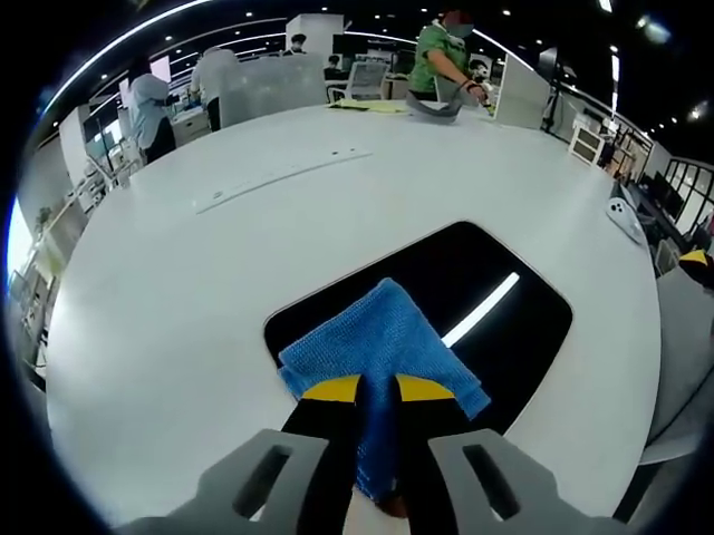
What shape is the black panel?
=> It is a rectangle with rounded corners.
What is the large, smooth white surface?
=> A tabletop
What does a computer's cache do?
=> It keeps frequently used data close at hand so it can be accessed faster.
Estimate how far from the lens the folded blue cleaning cloth near x=385, y=346 is. Report lengths in centimeters.
=> 12.4 cm
From this vantage point, how far off is the long white strip near x=279, y=176 (centimeters)?
=> 30.7 cm
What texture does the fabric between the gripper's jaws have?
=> It has a fine woven or knitted texture.
